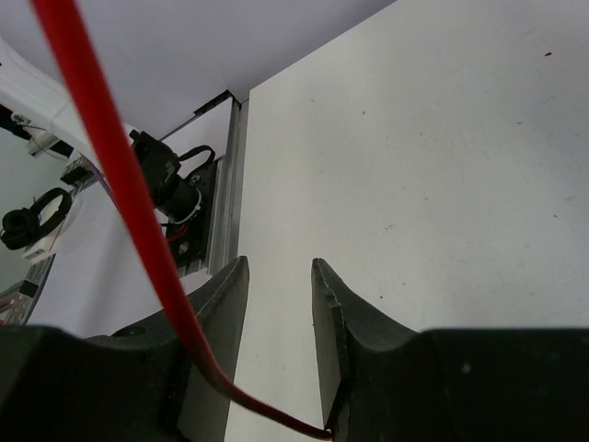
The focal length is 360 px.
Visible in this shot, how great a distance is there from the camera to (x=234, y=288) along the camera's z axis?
4.93 inches

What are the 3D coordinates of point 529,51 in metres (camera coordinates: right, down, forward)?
(0.262, -0.196, 0.398)

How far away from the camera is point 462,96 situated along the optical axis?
0.417 metres

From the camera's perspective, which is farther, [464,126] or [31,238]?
[31,238]

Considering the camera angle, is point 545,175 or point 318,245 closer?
point 545,175

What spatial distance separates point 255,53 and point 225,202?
33.9cm

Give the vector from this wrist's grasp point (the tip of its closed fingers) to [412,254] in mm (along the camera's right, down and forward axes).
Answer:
(118, 10, 193)

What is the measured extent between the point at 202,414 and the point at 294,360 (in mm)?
280

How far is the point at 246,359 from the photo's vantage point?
0.380m

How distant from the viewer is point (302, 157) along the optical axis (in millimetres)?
518

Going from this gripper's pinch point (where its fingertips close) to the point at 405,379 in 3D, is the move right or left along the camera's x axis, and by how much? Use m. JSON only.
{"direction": "right", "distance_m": 0.021}

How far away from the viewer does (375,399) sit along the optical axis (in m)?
0.058

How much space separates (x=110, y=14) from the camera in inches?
25.44

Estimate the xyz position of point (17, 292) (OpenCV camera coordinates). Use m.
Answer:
(-0.590, 0.140, 0.760)

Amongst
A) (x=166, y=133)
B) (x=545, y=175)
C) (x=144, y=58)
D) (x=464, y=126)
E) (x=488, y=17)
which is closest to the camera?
(x=545, y=175)

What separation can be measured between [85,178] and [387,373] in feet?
3.809

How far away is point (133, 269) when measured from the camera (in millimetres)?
605

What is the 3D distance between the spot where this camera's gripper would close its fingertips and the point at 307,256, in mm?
264

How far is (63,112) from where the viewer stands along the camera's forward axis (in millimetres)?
428

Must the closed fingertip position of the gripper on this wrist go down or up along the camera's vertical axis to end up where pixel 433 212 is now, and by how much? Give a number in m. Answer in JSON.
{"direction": "up", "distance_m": 0.031}

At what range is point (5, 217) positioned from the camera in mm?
871

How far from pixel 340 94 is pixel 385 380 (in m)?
0.553

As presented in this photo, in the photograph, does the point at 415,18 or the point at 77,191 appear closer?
the point at 415,18

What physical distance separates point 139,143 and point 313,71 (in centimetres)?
33.5

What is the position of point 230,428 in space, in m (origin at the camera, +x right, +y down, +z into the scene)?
(-0.062, 0.195, 0.345)

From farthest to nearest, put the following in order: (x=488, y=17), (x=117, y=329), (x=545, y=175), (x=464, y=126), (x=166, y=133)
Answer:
1. (x=166, y=133)
2. (x=117, y=329)
3. (x=488, y=17)
4. (x=464, y=126)
5. (x=545, y=175)

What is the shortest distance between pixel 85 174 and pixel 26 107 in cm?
69.6
